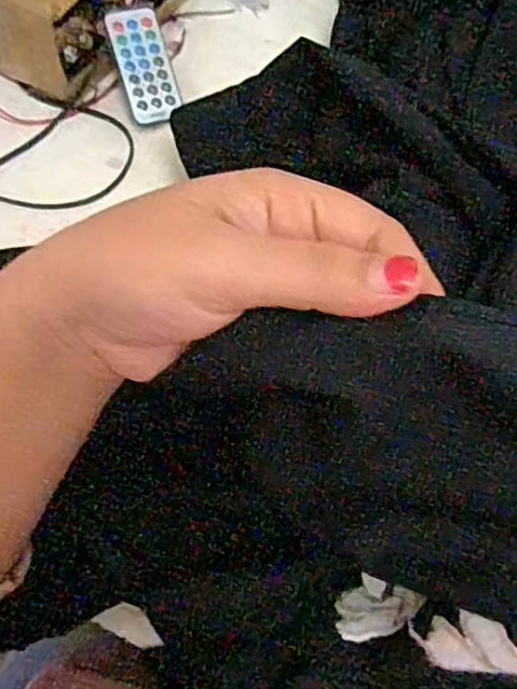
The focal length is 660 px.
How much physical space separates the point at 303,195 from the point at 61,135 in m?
0.37

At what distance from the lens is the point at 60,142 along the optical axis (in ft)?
1.66

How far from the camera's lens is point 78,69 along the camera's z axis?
1.686ft

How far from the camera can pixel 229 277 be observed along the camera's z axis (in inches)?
7.11

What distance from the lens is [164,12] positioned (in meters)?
0.55

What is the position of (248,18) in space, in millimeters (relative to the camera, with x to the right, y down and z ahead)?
(-7, -277, 570)

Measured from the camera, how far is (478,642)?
230 millimetres

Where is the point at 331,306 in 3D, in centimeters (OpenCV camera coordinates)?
(2.1, -1.0, 18.4)

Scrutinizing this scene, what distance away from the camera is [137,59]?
1.649 feet

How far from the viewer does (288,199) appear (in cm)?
19.8

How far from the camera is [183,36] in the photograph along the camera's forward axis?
55.3cm

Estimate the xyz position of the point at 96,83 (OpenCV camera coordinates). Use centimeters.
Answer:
(-12.4, -20.1, 52.0)

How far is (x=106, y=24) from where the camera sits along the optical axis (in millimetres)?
499
